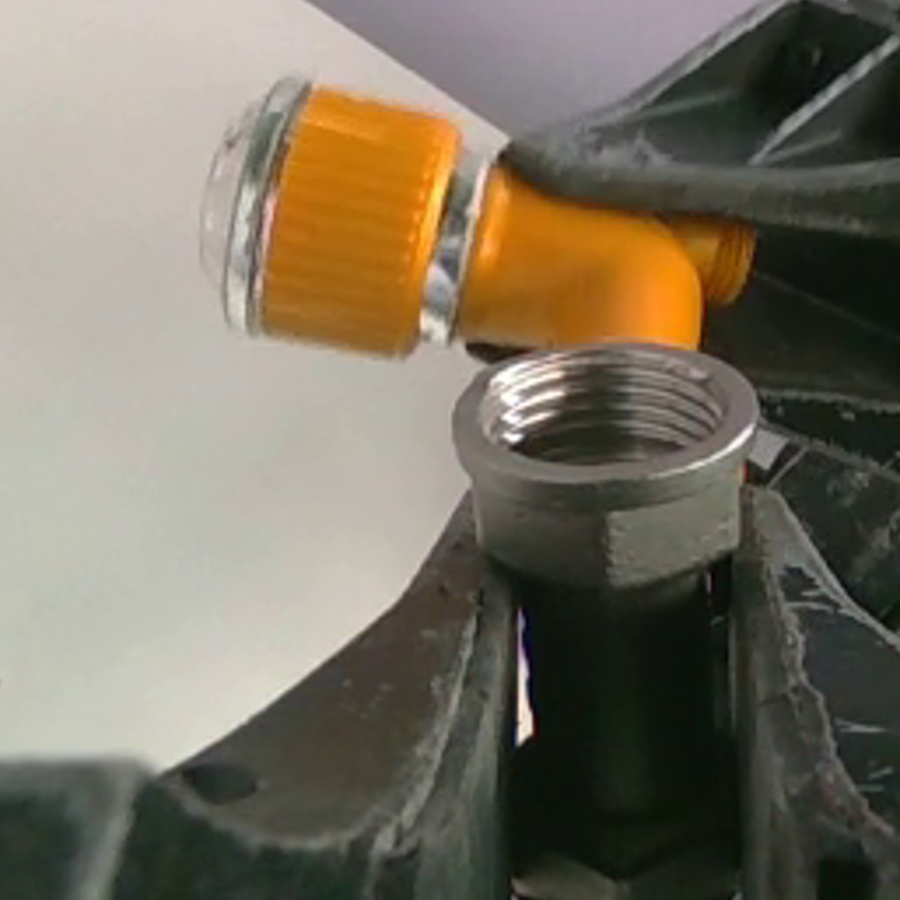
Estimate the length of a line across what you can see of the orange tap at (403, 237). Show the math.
True size ≈ 7.4 cm
Opposite edges: (207, 191), (701, 308)
Size in the image = √((701 - 207)² + (308 - 191)²) = 508 px
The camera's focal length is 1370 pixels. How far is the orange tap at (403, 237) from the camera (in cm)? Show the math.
Depth = focal length · true size / size in the image = 1370 · 7.4 / 508 = 20.0 cm
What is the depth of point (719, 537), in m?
0.119
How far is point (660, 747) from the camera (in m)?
0.121
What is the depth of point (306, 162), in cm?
19.2
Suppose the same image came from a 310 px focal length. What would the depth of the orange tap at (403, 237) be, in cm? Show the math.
Depth = focal length · true size / size in the image = 310 · 7.4 / 508 = 4.5 cm
